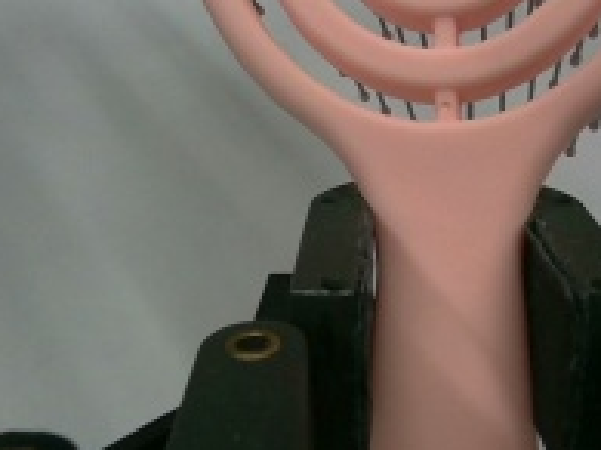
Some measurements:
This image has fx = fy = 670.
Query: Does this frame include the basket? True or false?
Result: False
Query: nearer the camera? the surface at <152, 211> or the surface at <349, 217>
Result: The surface at <349, 217>
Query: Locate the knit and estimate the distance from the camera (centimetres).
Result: No knit visible
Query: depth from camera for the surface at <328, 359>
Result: 7.7 cm
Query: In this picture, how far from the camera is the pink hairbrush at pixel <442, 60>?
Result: 9.0 cm
